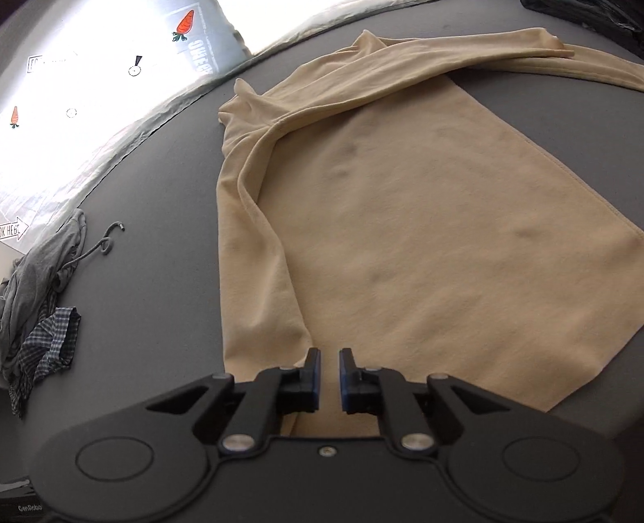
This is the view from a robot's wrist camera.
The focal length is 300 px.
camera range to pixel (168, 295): 10.7in
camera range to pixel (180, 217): 13.0in
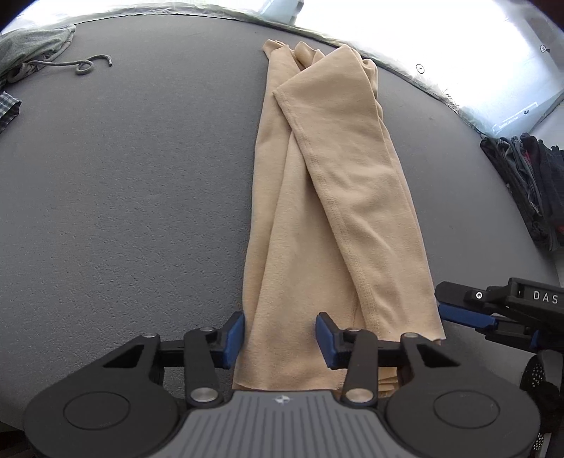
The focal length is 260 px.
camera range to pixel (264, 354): 5.4in
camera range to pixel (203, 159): 8.3in
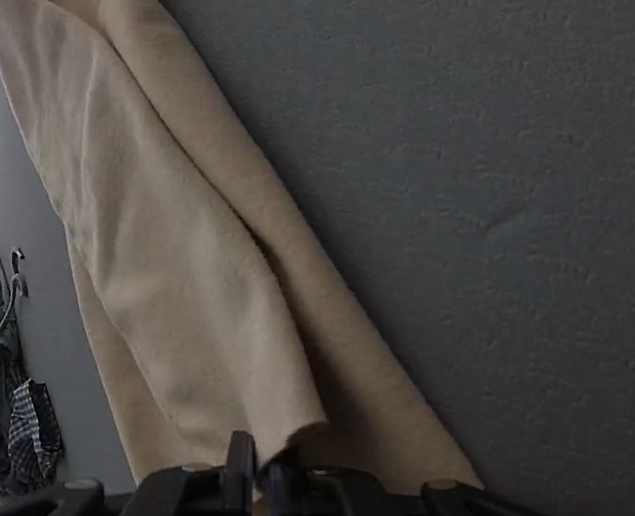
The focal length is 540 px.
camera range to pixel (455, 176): 4.6in
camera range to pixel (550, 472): 4.1in
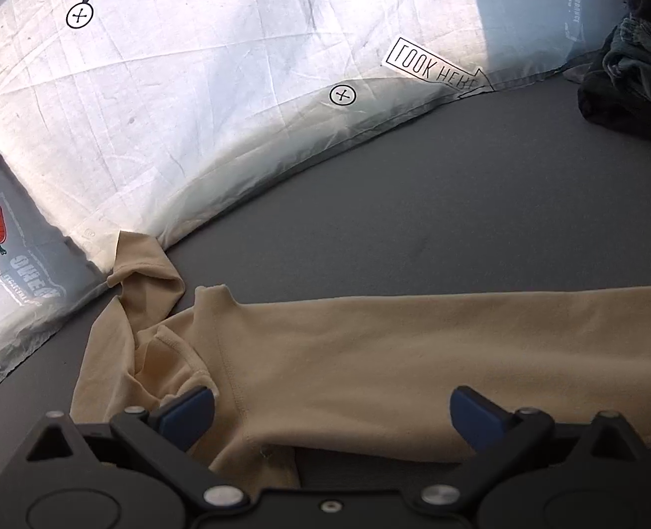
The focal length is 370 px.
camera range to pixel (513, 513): 1.7in
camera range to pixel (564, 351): 6.4in
